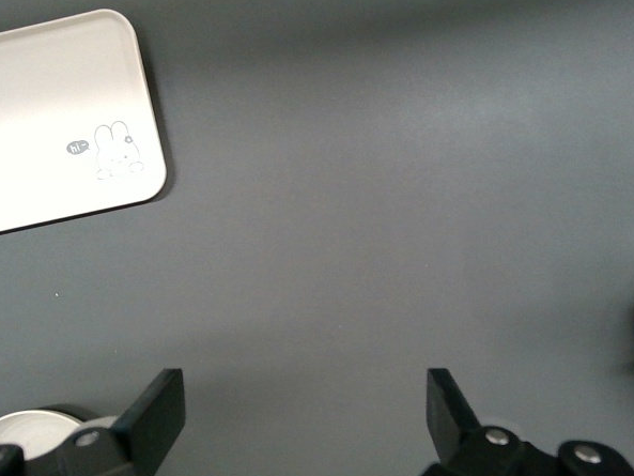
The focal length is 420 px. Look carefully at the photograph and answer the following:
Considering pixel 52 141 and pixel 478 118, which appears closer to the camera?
pixel 478 118

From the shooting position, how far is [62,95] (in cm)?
49.1

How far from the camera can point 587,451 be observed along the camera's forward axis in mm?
94

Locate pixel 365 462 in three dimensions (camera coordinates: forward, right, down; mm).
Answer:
(512, 60, 280)

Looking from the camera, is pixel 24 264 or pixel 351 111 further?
pixel 24 264

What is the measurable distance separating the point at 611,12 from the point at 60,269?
0.707 m

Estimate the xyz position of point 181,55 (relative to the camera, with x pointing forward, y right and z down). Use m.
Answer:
(0.481, -0.158, -0.213)

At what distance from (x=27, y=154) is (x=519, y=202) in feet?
1.925

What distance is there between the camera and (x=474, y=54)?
46.1 centimetres

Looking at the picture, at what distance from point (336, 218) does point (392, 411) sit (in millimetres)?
246

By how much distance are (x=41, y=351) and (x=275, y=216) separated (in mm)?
345

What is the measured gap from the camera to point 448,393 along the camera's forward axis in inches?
5.02

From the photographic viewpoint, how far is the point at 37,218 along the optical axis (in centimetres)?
50.6

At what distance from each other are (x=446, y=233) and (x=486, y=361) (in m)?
0.162

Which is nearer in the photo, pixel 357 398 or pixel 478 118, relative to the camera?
pixel 478 118

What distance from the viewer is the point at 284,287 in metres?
0.498

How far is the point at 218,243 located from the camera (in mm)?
498

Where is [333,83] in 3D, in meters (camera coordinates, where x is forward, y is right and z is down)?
(0.473, 0.019, -0.177)

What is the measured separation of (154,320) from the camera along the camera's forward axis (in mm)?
511

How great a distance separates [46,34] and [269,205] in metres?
0.329

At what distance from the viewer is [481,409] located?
497 millimetres
